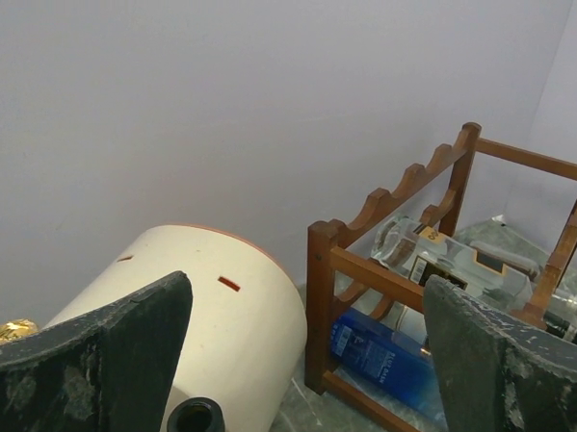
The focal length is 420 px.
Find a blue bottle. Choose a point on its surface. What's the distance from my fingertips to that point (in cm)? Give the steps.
Where the fingertips would meet: pixel (305, 282), depth: about 14.9 cm
Blue bottle: pixel (381, 355), depth: about 51.9 cm
Ahead = object depth - fingertip depth = 51.9 - 14.9 = 37.0 cm
Right of the fingertips: about 8.0 cm
Down from the fingertips: about 13.5 cm
Total distance = sqrt(ahead^2 + right^2 + down^2) = sqrt(37.0^2 + 8.0^2 + 13.5^2) = 40.2 cm
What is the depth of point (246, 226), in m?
0.64
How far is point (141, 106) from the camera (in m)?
0.48
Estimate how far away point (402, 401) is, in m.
0.51
